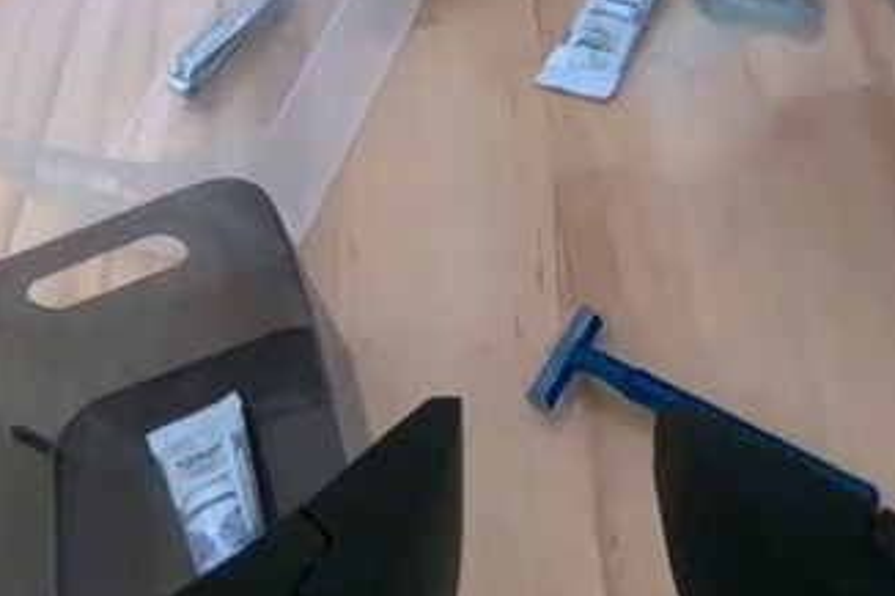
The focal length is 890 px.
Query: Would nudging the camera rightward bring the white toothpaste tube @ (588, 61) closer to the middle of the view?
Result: yes
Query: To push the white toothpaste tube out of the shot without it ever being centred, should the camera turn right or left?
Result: left
